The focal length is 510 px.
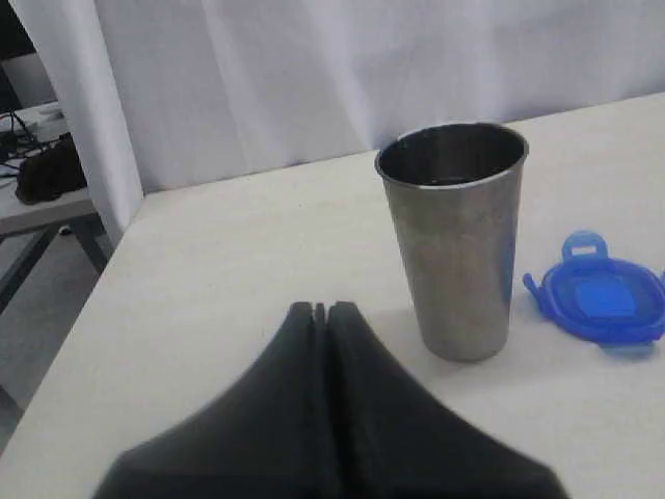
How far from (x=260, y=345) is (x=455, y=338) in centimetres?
15.5

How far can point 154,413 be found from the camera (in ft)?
1.218

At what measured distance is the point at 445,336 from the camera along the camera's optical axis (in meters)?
0.347

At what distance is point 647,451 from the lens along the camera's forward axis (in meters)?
0.278

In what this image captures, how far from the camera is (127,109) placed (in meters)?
0.632

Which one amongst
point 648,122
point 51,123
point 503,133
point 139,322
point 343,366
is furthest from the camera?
point 51,123

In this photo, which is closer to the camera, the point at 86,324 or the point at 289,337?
the point at 289,337

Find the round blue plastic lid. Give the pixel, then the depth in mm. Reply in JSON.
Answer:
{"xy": [602, 301], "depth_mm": 375}

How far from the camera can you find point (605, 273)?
1.305ft

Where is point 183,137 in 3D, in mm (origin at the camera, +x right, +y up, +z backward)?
(-188, 113, -658)

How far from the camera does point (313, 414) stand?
0.237ft

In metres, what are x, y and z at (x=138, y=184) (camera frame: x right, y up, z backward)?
(-0.251, 0.055, -0.674)

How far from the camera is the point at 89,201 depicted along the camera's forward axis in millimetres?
726

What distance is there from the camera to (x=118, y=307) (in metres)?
0.492

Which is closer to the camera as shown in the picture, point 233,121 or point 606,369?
point 606,369

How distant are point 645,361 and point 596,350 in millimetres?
28

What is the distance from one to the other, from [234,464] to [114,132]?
62.5 centimetres

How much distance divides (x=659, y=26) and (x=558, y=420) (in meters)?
0.552
